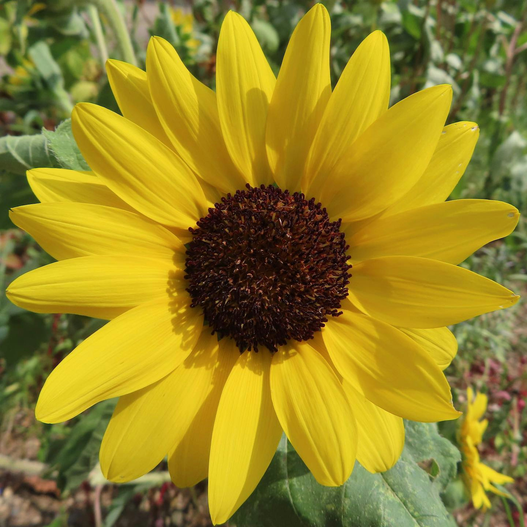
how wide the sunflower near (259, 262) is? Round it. 12 centimeters
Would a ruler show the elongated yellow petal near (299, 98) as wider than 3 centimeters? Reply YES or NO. NO
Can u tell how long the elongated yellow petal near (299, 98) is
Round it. 4 centimeters
